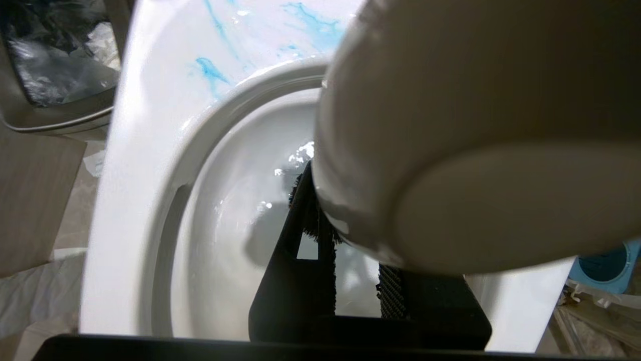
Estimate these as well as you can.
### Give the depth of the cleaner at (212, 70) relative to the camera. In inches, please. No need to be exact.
10 inches

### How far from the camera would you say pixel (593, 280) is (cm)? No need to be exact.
51 centimeters

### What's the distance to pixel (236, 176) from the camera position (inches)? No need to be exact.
14 inches

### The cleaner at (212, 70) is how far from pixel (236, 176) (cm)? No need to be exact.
13 centimeters

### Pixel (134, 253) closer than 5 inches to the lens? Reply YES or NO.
NO

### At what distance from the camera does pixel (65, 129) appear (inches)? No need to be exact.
15 inches

